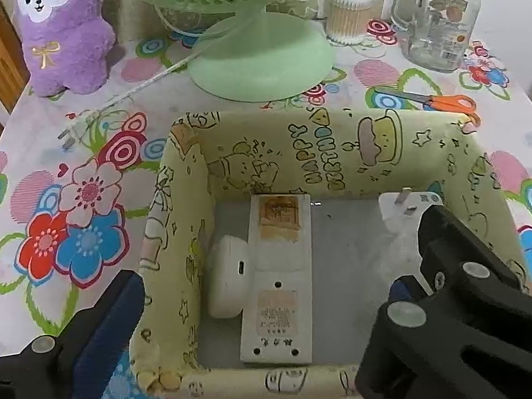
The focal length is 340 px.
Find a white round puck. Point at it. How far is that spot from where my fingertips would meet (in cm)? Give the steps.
Where the fingertips would meet: pixel (263, 270), depth ≈ 13.1 cm
White round puck: pixel (225, 275), depth ≈ 19.9 cm
Forward = object depth − fingertip depth = 19.9 − 13.1 = 6.8 cm
Right of the fingertips ≈ -2.3 cm
Down from the fingertips ≈ 2.2 cm
Total distance = √(forward² + right² + down²) = √(6.8² + (-2.3)² + 2.2²) = 7.5 cm
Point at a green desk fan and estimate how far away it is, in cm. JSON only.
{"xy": [255, 65], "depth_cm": 36.0}
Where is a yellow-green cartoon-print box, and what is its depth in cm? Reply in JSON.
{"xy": [332, 148], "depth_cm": 22.3}
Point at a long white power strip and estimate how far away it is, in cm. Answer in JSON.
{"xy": [277, 276], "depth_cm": 21.5}
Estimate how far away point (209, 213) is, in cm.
24.6
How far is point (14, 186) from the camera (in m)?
0.304
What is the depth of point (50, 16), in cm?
30.5
